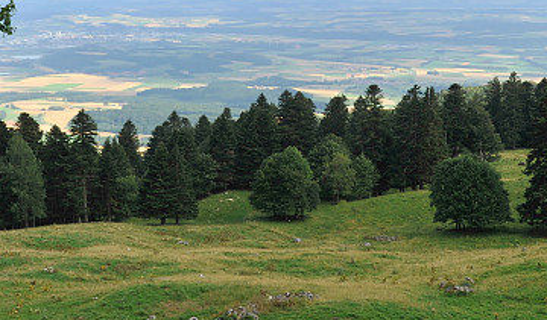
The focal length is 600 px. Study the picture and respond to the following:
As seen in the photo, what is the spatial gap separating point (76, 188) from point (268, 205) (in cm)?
2694

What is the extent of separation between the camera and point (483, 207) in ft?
194

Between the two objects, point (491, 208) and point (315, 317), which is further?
point (491, 208)

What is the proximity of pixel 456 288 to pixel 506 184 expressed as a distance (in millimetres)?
43070

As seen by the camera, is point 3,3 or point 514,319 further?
point 514,319

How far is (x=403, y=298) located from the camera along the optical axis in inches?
1334

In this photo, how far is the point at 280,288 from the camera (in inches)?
1413

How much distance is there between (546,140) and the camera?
2298 inches

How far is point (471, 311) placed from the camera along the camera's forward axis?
31317mm

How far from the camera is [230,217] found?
3142 inches

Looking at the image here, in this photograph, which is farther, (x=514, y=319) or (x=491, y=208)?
(x=491, y=208)

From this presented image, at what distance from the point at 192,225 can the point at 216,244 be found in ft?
49.0

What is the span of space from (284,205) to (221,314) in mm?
40495

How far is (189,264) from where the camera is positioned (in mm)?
45350

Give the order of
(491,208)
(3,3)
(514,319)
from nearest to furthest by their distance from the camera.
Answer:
(3,3), (514,319), (491,208)

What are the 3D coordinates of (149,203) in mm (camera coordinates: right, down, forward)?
(-14673, 5066, 76816)

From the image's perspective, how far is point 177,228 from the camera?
6934 centimetres

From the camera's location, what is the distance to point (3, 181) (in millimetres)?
82390

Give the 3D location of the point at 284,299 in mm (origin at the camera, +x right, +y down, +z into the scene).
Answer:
(793, 7460, 33912)

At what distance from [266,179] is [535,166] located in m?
31.2

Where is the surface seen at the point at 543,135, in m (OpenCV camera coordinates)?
(27.51, -2.44, 58.82)

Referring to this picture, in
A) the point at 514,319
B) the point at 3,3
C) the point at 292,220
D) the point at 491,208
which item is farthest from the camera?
the point at 292,220

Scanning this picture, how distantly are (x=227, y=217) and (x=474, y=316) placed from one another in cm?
5184
